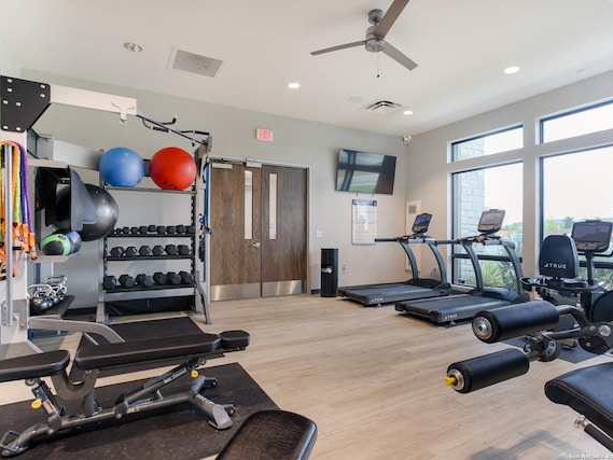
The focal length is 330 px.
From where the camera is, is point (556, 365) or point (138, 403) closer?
point (138, 403)

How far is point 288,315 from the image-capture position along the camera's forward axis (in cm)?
467

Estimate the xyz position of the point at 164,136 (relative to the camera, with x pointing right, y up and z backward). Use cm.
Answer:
(-216, 143, -515)

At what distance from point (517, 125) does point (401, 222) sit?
2.85 m

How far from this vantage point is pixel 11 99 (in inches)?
105

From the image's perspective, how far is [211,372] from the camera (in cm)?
275

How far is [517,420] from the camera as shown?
79.1 inches

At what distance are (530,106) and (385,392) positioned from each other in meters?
5.05

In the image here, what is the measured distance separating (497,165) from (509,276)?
6.31 feet

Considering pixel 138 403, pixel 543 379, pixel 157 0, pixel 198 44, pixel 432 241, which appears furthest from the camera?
pixel 432 241

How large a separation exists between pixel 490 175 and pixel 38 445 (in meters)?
6.63

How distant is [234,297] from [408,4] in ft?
15.6

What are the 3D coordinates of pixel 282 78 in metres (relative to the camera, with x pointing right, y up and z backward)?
(-0.32, 2.07, -4.53)

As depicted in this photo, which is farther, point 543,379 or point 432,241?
point 432,241

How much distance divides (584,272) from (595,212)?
2.73ft

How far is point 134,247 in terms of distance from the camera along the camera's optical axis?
14.8 ft

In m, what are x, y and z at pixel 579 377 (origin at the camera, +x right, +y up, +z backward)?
(1.16, -0.63, -1.37)

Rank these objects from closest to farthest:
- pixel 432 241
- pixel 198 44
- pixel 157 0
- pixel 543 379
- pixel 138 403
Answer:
pixel 138 403 → pixel 543 379 → pixel 157 0 → pixel 198 44 → pixel 432 241

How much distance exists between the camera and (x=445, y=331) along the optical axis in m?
3.93

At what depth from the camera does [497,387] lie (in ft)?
7.98

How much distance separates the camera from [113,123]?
4.83 meters

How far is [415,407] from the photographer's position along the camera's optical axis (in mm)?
2179

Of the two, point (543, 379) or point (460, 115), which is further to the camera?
point (460, 115)
